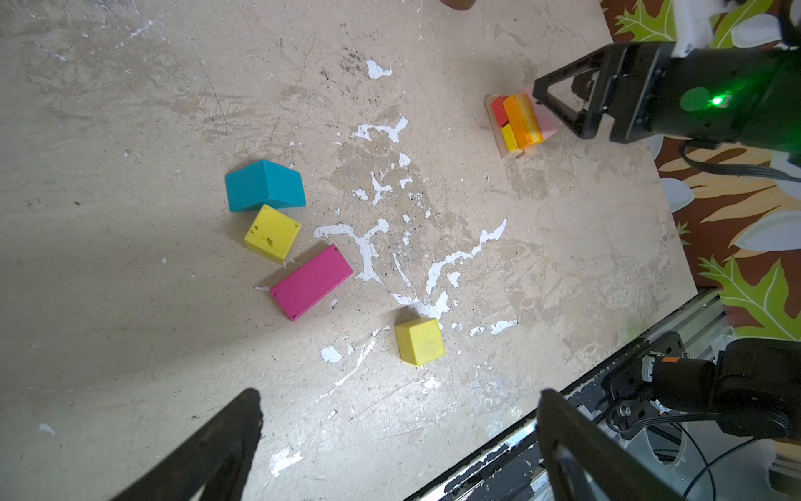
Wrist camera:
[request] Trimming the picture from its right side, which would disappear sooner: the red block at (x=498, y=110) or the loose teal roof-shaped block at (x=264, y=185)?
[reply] The red block.
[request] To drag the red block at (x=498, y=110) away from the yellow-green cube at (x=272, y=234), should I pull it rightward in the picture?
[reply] Yes.
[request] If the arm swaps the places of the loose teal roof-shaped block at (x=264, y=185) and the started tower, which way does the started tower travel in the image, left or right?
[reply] Left.
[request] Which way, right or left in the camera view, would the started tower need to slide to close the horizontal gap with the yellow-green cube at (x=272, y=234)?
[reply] Left.
